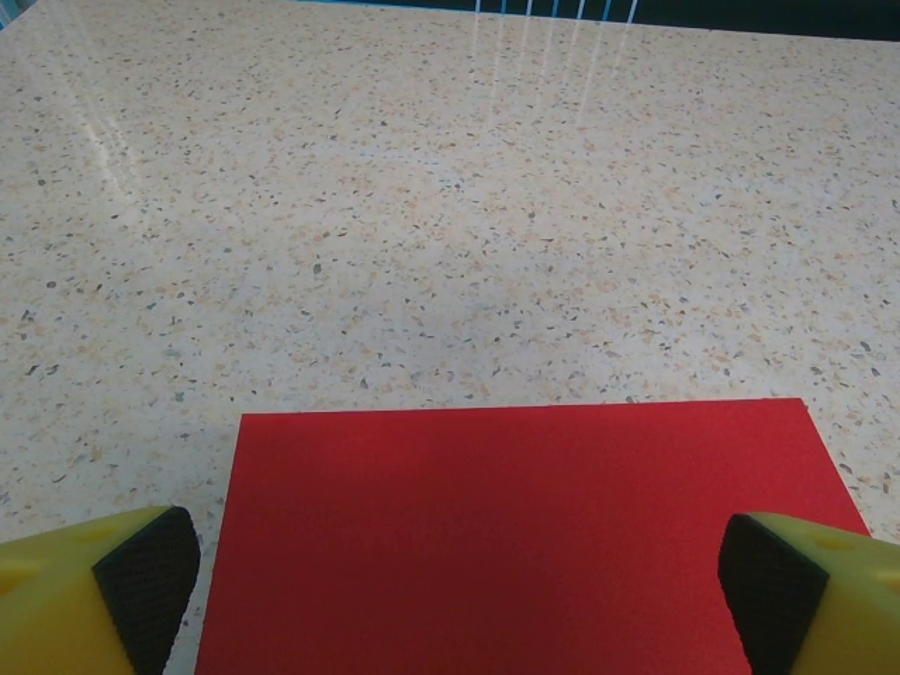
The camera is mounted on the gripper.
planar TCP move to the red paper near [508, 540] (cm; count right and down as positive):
(1.4, 4.9)
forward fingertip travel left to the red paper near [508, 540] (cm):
4.5
